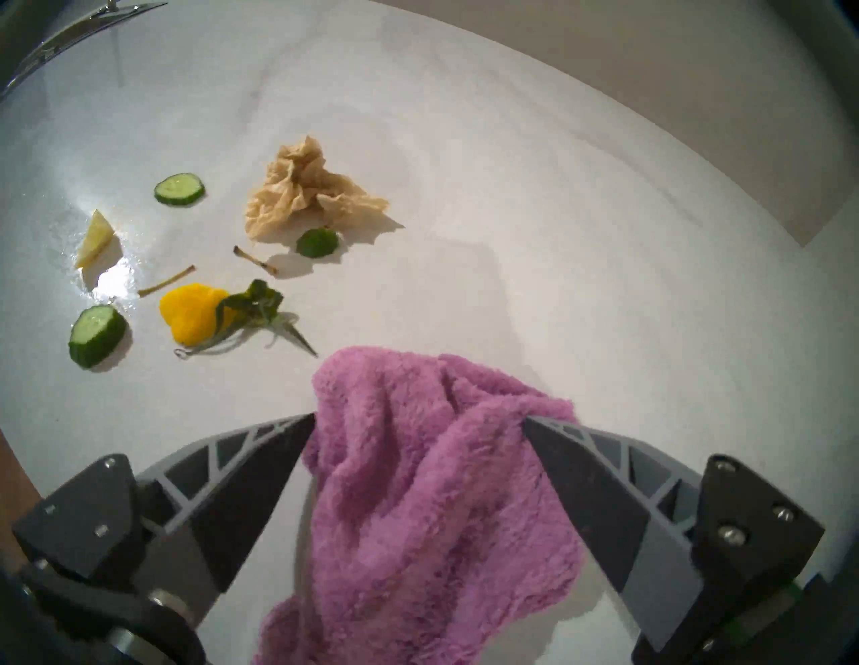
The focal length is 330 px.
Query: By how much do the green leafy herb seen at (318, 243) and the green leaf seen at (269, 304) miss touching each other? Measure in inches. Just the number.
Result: 1.3
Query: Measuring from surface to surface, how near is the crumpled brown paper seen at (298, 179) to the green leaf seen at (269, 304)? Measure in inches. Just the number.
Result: 1.4
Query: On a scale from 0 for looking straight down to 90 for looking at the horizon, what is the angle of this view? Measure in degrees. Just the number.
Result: 34
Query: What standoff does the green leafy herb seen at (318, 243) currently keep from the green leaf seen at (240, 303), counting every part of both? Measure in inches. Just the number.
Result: 1.6
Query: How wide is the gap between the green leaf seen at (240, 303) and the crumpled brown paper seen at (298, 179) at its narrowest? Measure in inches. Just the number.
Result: 1.4
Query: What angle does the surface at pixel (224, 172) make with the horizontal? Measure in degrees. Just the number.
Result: 0
